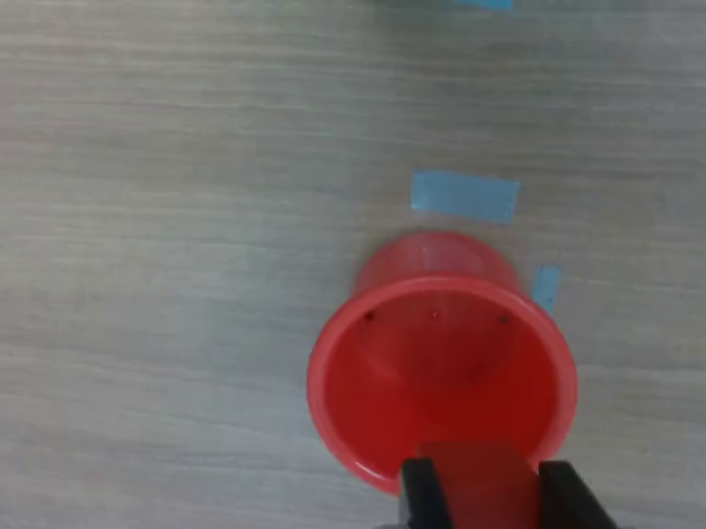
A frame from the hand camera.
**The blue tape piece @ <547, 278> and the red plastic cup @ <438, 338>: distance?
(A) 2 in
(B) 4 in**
A

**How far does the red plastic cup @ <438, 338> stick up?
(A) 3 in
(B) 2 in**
A

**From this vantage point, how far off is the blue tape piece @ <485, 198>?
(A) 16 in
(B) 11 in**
B

